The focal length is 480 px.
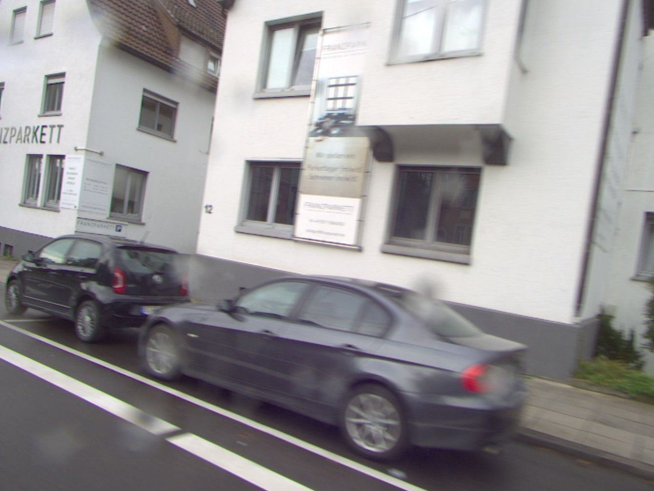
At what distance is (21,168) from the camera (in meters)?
18.5

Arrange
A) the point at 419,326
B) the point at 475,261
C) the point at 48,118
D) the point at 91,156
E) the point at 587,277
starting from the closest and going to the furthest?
the point at 419,326
the point at 587,277
the point at 475,261
the point at 91,156
the point at 48,118

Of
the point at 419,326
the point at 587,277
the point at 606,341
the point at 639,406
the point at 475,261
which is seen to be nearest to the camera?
the point at 419,326

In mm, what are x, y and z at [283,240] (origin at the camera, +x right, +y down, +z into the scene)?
(-973, -108, 10878)

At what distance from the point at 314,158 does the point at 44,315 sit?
588cm

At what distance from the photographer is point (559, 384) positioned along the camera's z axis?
729cm

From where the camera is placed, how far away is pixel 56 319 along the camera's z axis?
8.22m

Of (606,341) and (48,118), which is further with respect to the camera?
(48,118)

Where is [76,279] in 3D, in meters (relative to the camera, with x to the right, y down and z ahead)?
(-3.55, 0.46, 6.91)

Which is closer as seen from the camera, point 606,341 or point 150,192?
point 606,341

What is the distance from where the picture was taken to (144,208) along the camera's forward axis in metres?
18.0

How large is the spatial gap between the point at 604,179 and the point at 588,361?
3.01 metres

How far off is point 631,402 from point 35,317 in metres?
9.50

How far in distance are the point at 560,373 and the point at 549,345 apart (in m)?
0.43

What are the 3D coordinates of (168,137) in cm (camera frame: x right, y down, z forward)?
(-596, -391, 1843)

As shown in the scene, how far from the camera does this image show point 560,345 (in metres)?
7.38

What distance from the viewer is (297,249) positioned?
10.6 meters

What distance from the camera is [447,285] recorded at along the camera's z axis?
8.62m

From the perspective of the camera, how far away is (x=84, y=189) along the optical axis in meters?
16.0

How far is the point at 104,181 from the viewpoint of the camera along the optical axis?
1653cm

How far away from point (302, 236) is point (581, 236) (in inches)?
215

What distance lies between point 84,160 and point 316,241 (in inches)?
384

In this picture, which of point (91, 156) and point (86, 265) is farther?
point (91, 156)
